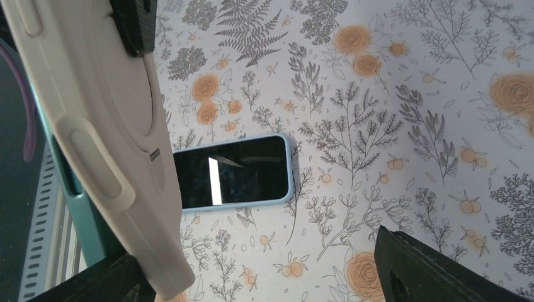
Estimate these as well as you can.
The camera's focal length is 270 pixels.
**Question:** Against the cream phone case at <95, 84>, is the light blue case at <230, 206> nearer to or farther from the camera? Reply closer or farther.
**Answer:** Farther

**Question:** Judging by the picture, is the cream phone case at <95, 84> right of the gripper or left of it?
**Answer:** Left

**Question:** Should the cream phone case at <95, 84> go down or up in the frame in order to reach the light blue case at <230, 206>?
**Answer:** Down

